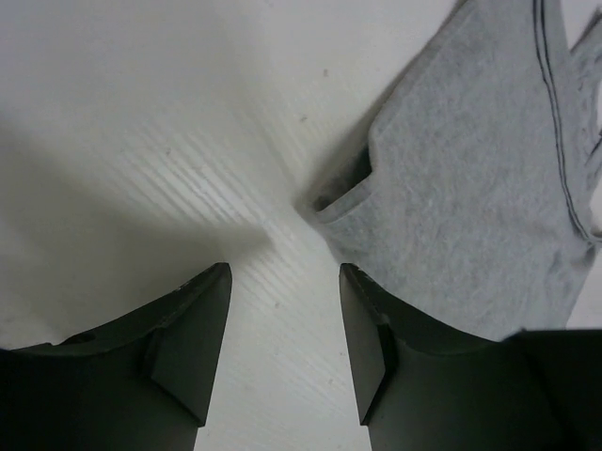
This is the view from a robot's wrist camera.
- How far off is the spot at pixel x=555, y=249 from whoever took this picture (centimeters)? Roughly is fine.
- 39cm
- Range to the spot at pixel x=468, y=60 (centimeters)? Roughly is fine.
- 23cm
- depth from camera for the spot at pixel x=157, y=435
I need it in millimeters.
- 80mm
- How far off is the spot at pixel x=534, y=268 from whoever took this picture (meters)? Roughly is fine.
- 0.37m
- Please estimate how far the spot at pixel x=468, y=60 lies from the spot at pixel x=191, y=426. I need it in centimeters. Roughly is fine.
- 25cm
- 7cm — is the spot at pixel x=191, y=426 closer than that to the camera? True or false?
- False
